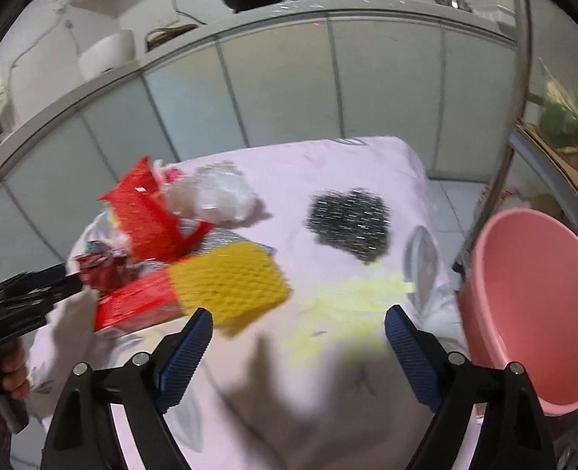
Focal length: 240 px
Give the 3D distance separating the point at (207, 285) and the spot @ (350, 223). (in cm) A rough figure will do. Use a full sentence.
In the real scene, the point at (207, 285) and the spot @ (350, 223) are separated by 12 centimetres, point to point.
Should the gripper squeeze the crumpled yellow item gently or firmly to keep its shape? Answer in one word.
Gently
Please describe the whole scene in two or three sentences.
A pale table with a faint pattern holds several crumpled items in red, yellow, white and black, mostly gathered on the left. A pink open container is at the right, and grey panels curve around behind the table. Black gripper fingers reach in from the bottom, and another black gripper part shows at the left edge.
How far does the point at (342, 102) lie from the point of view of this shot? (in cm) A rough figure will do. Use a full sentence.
The point at (342, 102) sits 78 centimetres from the camera.
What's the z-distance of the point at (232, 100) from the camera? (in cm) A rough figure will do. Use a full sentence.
Relative to the camera, the point at (232, 100) sits at a depth of 83 centimetres.
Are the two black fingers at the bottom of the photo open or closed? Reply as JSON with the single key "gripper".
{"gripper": "open"}
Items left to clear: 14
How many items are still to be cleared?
14 items
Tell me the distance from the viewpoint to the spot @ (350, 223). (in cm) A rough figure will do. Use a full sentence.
The spot @ (350, 223) appears at a camera distance of 19 centimetres.
